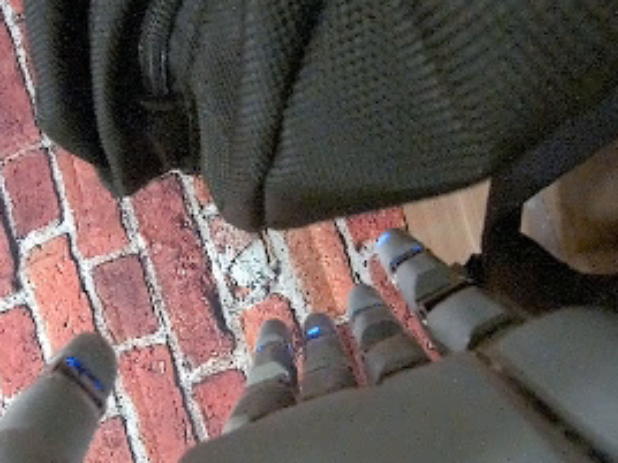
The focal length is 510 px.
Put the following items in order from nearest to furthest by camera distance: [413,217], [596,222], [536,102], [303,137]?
[536,102] < [303,137] < [596,222] < [413,217]

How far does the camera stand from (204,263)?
0.532 m

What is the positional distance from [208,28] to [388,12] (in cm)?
5.8

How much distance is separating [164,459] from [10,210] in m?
0.308

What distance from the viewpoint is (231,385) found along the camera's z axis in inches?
20.23

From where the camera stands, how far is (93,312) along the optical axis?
20.85 inches

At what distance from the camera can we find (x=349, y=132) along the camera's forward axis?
78 mm

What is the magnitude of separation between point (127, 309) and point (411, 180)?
506 mm

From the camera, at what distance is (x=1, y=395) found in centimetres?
51.8

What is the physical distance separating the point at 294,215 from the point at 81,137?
0.264 feet

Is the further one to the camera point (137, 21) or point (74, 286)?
point (74, 286)

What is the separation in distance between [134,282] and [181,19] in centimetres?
45.3

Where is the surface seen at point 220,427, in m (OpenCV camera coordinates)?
(-0.093, 0.186, 0.510)

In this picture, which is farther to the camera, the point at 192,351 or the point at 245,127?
the point at 192,351

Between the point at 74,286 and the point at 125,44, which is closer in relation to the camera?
the point at 125,44

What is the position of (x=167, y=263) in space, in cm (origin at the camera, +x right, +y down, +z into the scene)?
(-15.3, 3.2, 53.4)

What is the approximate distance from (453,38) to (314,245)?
47.5cm

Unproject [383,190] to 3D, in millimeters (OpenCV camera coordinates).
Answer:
(11, -6, 81)

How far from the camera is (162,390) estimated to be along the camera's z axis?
516 millimetres

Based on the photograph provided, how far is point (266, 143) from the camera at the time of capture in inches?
3.57

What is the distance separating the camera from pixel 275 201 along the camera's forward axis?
0.103 meters

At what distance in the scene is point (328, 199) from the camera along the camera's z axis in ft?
0.301

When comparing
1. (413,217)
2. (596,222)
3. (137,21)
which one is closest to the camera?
(137,21)
